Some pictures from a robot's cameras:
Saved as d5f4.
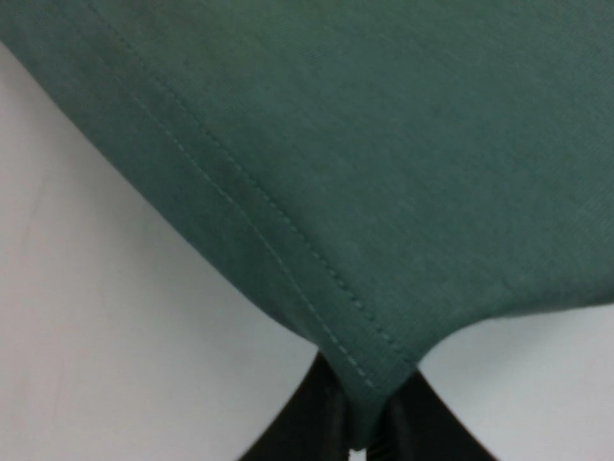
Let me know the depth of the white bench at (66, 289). The camera is 176 mm from the white bench at (66, 289).
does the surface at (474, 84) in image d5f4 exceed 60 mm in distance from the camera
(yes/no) Yes
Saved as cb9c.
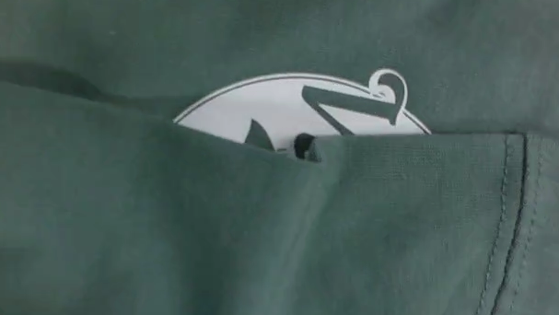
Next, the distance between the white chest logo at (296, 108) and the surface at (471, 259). Roughly 51 mm.
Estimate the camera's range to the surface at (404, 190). Approximately 182 mm.
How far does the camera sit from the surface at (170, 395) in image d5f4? I'd say 182 mm.
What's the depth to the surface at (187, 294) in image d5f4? Estimated at 167 mm.
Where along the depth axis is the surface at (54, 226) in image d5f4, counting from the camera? 170 mm or so.
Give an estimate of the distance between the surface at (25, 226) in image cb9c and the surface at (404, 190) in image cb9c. ~86 mm
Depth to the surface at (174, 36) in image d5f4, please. It's 137 mm away.
